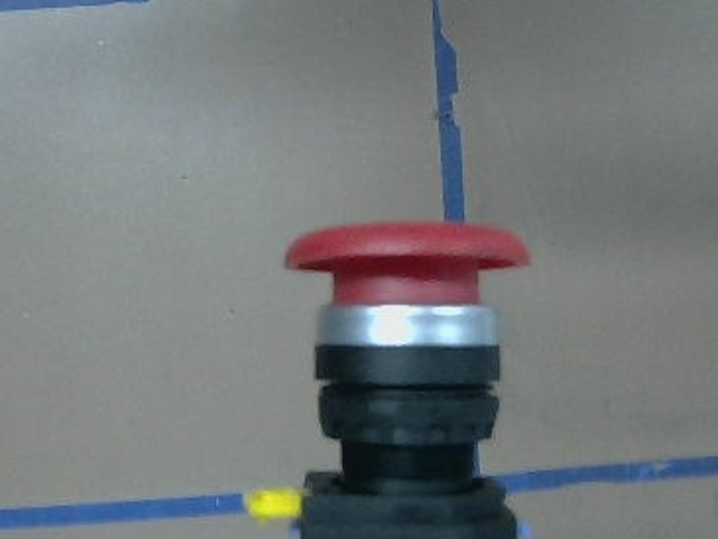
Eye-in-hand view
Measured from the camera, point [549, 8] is 43.9 centimetres away.
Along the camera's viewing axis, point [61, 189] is 43.0 centimetres out.
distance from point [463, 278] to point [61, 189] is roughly 32.1 centimetres
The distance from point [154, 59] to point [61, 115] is 5.1 centimetres.
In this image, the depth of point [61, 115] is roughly 42.9 centimetres.
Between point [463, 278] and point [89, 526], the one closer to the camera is point [463, 278].
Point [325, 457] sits 43.9 centimetres from the camera.
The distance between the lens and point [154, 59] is 43.0 centimetres.
